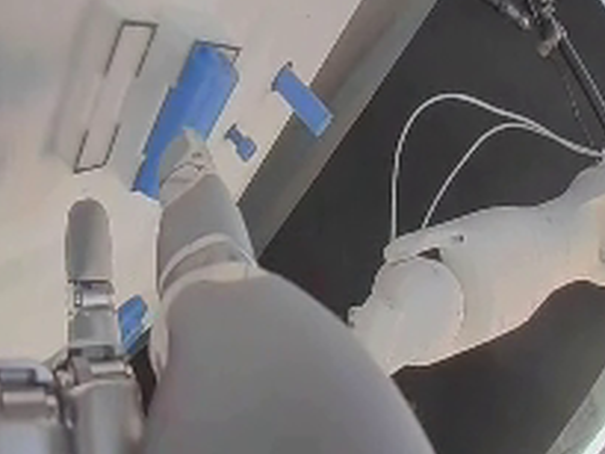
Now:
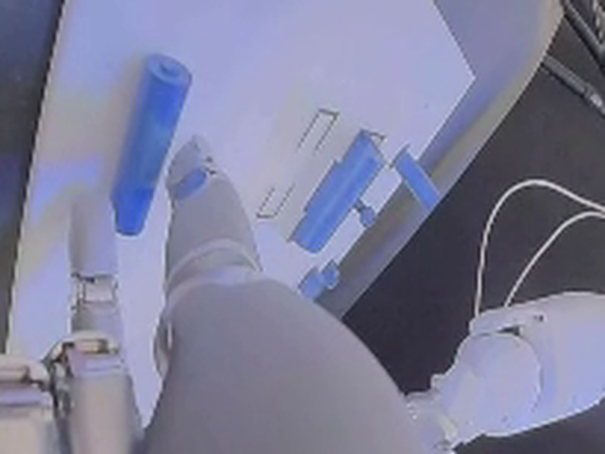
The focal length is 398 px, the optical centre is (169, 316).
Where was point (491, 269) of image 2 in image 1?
[405, 189]
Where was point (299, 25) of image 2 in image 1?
out of view
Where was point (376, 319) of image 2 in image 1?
[290, 255]
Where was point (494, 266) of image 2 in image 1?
[408, 186]
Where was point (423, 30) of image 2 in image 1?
out of view
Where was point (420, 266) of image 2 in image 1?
[332, 196]
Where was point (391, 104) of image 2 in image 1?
[257, 14]
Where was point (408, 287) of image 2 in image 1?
[321, 218]
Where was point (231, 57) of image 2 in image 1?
out of view
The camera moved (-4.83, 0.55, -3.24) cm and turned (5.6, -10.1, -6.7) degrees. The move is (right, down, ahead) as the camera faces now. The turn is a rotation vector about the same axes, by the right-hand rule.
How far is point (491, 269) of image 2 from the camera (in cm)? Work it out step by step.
Same point in image 1: (405, 189)
Lens distortion: too large to triangulate
Depth ≈ 62.3 cm
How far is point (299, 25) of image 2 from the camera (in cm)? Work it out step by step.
Same point in image 1: out of view, so can't triangulate
Depth ≈ 13.0 cm
